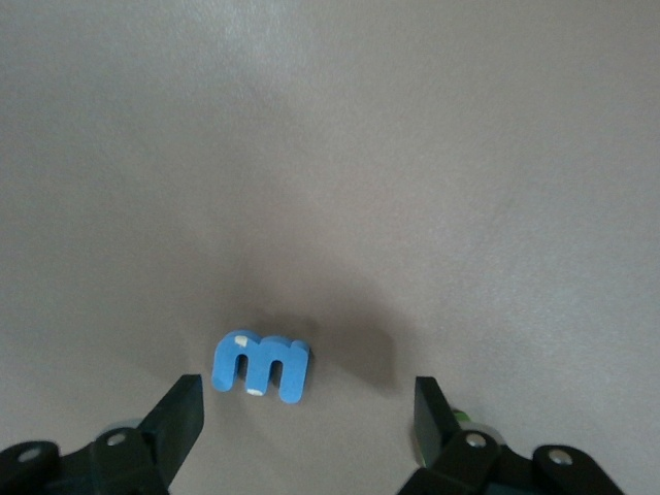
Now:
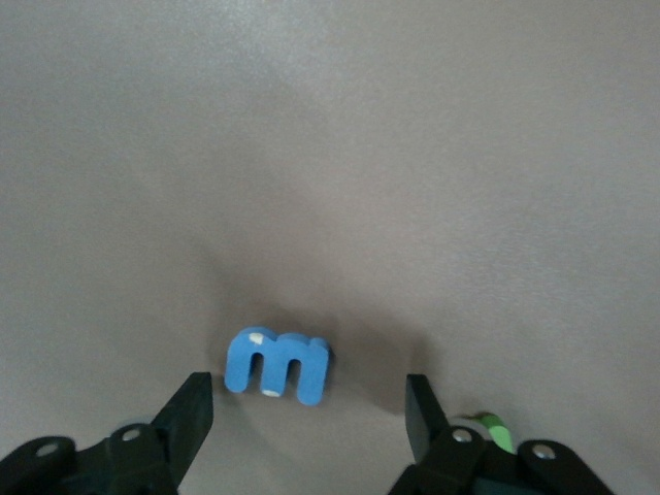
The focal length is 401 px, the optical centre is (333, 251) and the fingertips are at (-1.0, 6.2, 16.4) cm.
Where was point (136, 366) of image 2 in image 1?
[129, 368]
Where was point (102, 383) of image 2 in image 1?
[96, 384]
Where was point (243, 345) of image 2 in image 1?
[229, 348]
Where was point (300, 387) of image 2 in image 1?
[282, 386]
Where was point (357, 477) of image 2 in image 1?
[335, 472]
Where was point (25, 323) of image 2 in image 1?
[23, 327]
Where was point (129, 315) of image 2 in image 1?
[122, 319]
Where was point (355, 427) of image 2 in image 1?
[333, 424]
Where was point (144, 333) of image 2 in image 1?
[137, 337]
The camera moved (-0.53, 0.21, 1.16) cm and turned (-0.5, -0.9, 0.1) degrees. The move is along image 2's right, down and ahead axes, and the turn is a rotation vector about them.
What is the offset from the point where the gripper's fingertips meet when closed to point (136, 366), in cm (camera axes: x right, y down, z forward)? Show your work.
Same point in image 1: (129, 368)
Lens distortion: small
Corrected for the turn = (129, 368) rotated by (0.5, 0.9, -0.1) degrees = (138, 364)
Shift in x = 138 − 136 = 2 px, too small to triangulate
Depth ≈ 15.5 cm
Right of the camera = (x − centre x) × depth ÷ focal length = (136 − 333) × 15.5 ÷ 401 = -7.6 cm
Down from the camera = (y − centre y) × depth ÷ focal length = (366 − 251) × 15.5 ÷ 401 = 4.4 cm
Offset = (right, down, depth) − fingertips = (-7.6, 4.4, 15.5) − (-1.0, 6.2, 16.4) = (-6.6, -1.8, -0.9) cm
Between the fingers? no
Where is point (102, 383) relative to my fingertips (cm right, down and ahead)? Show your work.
Same point in image 1: (96, 384)
Lens distortion: small
Corrected for the turn = (96, 384) rotated by (0.5, 0.9, -0.1) degrees = (105, 379)
Shift in y = 379 − 383 = -4 px, too small to triangulate
Depth ≈ 15.7 cm
Right of the camera = (x − centre x) × depth ÷ focal length = (102 − 333) × 15.7 ÷ 401 = -9.0 cm
Down from the camera = (y − centre y) × depth ÷ focal length = (383 − 251) × 15.7 ÷ 401 = 5.2 cm
Offset = (right, down, depth) − fingertips = (-9.0, 5.2, 15.7) − (-1.0, 6.2, 16.4) = (-8.0, -1.0, -0.7) cm
Between the fingers? no
